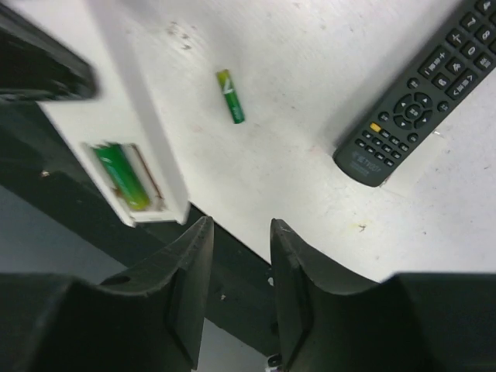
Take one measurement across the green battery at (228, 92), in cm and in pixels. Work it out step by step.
Real size ≈ 4.2 cm
Edge pixels: (221, 71), (240, 122)
Size in pixels = √((240 − 221)² + (122 − 71)²) = 54 px
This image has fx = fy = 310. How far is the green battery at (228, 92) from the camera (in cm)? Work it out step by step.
Depth = focal length × real size ÷ size in pixels = 310 × 4.2 ÷ 54 = 24.1 cm
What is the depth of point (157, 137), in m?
0.135
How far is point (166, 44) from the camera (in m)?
0.234
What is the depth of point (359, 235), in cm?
31.1
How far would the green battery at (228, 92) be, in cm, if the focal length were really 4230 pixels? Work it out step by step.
Depth = focal length × real size ÷ size in pixels = 4230 × 4.2 ÷ 54 = 329.0 cm
